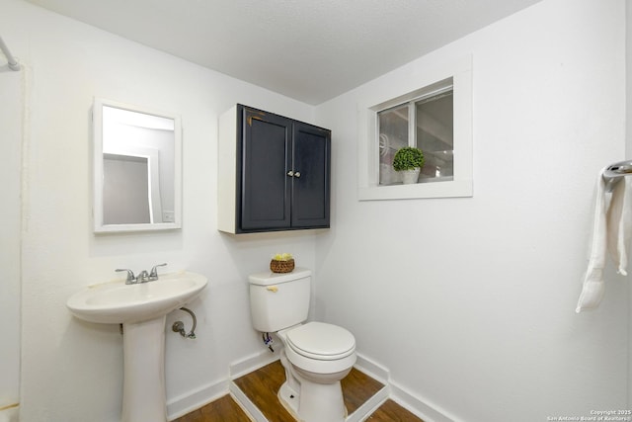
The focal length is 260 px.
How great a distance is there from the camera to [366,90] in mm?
1912

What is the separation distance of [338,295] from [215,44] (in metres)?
1.92

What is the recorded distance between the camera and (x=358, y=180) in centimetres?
196

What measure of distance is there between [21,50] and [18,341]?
1.33 metres

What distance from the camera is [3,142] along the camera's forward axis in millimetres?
1142

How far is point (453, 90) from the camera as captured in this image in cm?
144

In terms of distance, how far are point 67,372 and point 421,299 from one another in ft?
6.30

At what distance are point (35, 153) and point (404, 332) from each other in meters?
2.21

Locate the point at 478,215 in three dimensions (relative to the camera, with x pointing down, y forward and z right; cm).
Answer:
(3, 137, 86)

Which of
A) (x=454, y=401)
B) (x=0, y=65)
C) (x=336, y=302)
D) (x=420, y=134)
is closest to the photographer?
(x=0, y=65)

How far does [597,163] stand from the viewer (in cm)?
105

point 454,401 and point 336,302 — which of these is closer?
point 454,401

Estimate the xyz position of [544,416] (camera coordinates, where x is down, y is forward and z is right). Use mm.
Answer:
(932, 1170, 1038)

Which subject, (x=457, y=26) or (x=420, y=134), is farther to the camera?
(x=420, y=134)

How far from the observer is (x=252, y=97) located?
195 centimetres

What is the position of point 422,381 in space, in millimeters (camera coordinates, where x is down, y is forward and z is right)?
(1044, 1575, 649)

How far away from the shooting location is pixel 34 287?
1209 millimetres

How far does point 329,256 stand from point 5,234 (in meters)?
1.84

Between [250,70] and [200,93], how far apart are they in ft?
1.21

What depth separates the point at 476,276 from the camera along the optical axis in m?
1.37

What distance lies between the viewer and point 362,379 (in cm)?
178

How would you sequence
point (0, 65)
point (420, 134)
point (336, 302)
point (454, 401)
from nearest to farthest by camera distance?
point (0, 65) → point (454, 401) → point (420, 134) → point (336, 302)

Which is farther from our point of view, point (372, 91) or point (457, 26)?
point (372, 91)
